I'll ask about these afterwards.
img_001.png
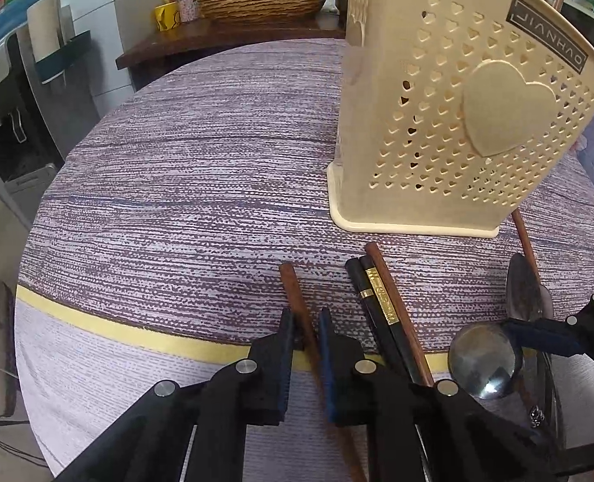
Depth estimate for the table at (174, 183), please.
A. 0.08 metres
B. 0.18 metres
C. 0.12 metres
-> B.
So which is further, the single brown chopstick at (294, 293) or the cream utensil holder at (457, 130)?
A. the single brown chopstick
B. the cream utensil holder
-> A.
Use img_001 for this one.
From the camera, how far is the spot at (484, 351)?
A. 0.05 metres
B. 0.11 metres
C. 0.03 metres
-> B.
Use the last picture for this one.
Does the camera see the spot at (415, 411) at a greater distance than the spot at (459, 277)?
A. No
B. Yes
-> A.
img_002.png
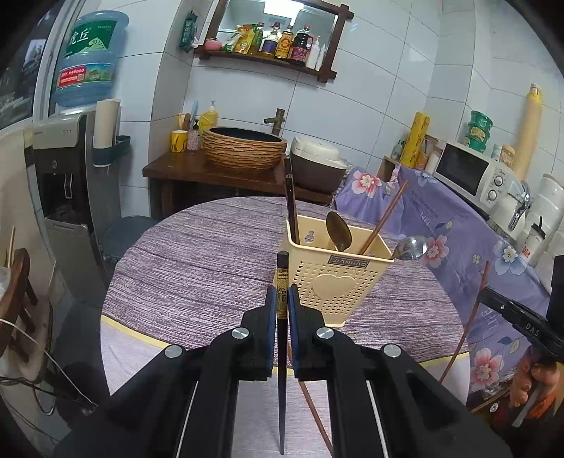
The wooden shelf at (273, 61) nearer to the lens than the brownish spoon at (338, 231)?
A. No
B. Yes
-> A.
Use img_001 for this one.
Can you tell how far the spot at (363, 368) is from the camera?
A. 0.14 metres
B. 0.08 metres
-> B.
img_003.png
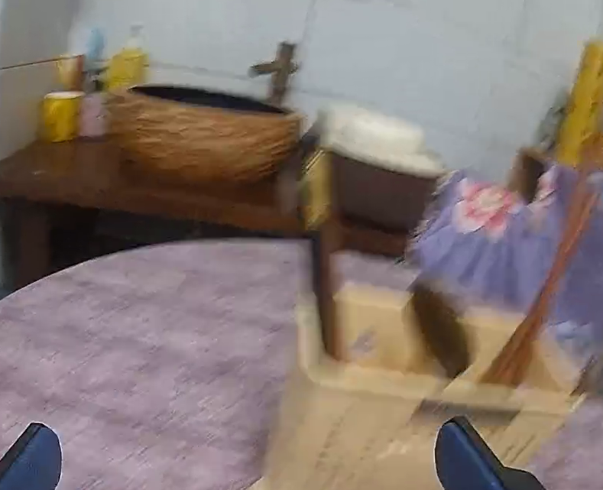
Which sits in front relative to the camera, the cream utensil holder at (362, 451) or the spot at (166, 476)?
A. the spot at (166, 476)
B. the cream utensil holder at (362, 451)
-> B.
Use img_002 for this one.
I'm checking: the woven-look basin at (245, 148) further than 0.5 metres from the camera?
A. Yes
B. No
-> A.
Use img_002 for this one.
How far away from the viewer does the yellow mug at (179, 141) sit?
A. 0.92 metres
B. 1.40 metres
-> A.
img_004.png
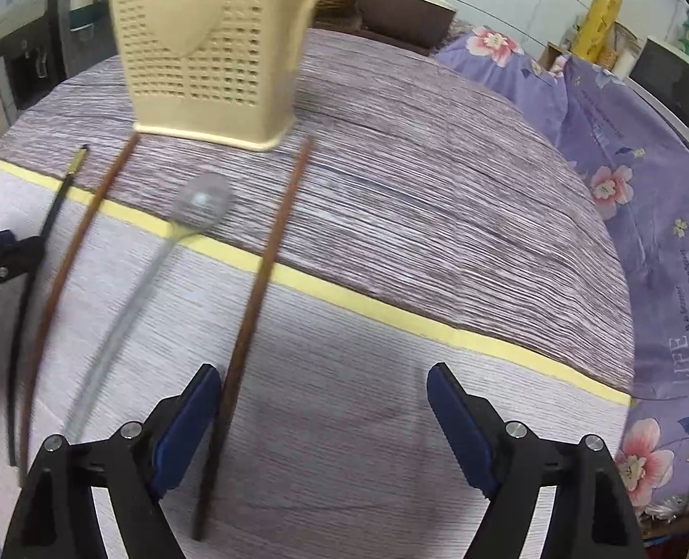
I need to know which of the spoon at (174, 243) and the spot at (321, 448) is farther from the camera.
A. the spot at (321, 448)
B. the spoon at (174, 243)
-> B.
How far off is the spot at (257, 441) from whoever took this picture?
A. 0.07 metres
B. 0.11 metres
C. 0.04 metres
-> B.
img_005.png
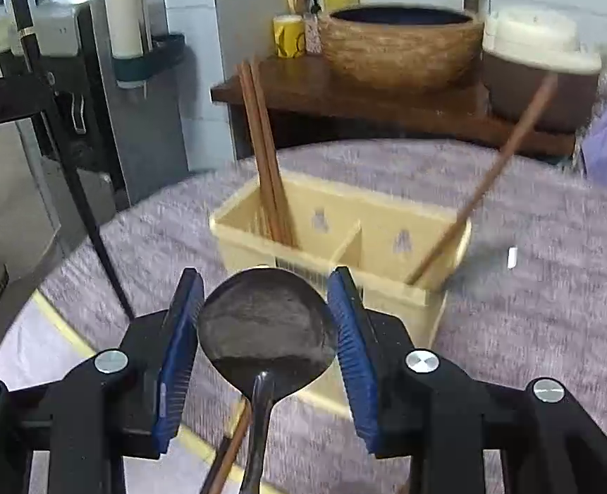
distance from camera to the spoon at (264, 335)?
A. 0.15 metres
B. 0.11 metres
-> B.
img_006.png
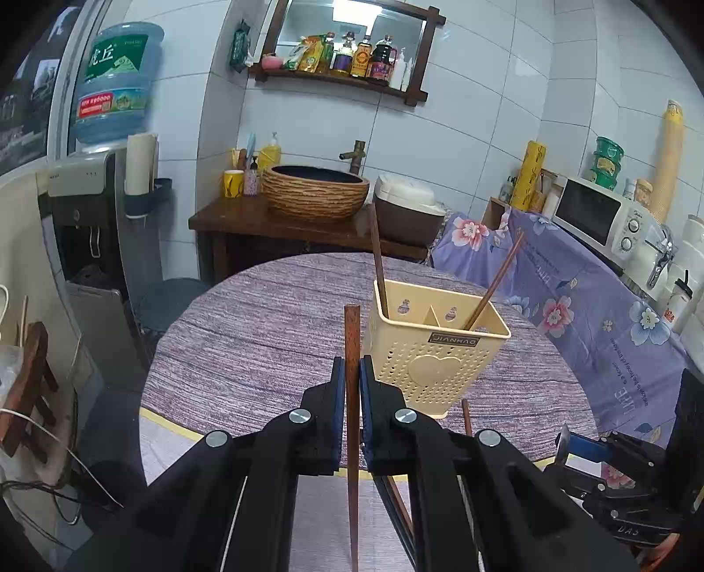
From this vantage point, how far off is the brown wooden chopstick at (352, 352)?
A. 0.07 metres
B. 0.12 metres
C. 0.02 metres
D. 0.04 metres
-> B.
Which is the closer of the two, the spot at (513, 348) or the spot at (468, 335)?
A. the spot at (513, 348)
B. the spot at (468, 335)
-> B.
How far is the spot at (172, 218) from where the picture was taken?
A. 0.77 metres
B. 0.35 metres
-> A.
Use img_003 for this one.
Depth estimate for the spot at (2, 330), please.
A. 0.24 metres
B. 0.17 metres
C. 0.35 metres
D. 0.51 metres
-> C.
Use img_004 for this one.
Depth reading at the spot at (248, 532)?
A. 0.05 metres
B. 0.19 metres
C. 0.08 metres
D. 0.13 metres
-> C.
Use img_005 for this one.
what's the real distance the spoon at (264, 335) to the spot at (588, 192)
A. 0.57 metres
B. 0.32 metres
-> A.
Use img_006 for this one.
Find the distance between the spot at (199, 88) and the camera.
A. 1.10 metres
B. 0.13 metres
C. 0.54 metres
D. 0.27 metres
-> C.
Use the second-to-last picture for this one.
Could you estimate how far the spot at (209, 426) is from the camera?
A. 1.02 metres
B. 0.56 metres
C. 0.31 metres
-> C.
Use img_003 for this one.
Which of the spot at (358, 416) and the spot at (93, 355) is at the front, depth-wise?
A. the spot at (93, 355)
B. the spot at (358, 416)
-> B.
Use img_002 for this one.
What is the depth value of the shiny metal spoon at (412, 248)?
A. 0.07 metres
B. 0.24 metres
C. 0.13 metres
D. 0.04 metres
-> B.
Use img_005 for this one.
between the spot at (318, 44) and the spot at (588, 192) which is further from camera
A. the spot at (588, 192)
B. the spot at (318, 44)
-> B.
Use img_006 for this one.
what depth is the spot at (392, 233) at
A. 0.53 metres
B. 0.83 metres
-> B.
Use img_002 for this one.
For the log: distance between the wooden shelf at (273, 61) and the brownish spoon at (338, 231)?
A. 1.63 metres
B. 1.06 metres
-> B.
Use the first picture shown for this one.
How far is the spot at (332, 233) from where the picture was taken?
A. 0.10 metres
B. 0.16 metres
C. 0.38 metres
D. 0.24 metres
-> B.
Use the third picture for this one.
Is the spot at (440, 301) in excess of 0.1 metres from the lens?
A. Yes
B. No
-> A.
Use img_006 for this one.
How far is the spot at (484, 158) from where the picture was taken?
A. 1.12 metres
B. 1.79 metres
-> A.
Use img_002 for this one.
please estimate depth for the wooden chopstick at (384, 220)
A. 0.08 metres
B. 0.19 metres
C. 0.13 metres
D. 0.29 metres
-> D.
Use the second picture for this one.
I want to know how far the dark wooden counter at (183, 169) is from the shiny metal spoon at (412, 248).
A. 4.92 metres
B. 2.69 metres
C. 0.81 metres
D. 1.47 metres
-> C.
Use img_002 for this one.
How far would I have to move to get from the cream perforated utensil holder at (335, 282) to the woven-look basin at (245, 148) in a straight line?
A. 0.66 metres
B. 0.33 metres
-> A.
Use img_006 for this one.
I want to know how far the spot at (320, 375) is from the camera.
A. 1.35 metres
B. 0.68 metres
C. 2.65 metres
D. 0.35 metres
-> D.
